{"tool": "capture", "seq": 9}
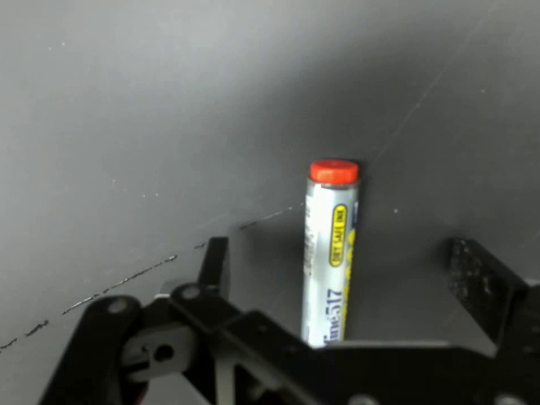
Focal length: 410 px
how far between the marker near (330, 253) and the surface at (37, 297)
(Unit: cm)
15.1cm

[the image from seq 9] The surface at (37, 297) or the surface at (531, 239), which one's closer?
The surface at (531, 239)

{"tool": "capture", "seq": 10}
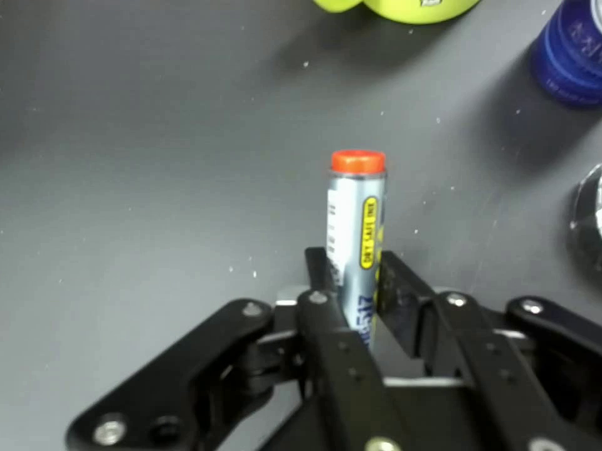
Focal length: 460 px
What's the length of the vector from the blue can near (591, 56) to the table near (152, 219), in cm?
22.2cm

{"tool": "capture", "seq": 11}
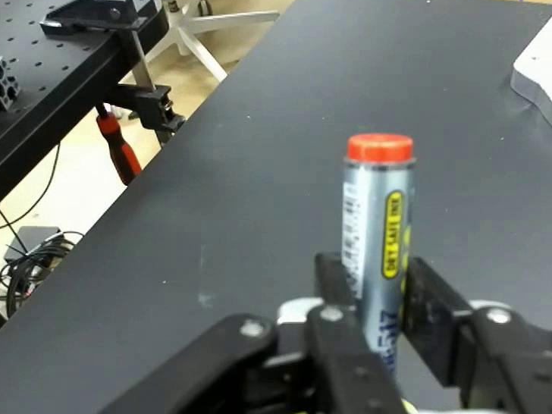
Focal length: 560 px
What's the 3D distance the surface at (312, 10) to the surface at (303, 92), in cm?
14.9cm

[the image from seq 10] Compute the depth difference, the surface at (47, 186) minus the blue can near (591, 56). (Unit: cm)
5.0cm

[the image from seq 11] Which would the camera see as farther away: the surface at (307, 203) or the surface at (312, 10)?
The surface at (312, 10)

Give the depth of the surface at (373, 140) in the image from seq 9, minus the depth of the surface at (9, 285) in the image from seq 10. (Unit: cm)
-9.4cm

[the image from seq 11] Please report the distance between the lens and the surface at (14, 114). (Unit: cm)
43.0cm

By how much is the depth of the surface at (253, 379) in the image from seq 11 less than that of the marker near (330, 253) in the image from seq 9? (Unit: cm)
3.9cm

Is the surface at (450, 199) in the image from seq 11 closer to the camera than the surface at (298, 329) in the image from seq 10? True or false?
False

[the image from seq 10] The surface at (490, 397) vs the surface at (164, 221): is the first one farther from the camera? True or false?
False

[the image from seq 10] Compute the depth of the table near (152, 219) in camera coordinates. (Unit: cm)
24.9cm

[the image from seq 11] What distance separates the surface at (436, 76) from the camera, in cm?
49.7cm

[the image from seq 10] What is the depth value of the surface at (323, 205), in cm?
24.3cm

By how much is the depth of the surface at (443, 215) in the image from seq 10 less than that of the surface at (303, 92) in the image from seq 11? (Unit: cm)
27.2cm

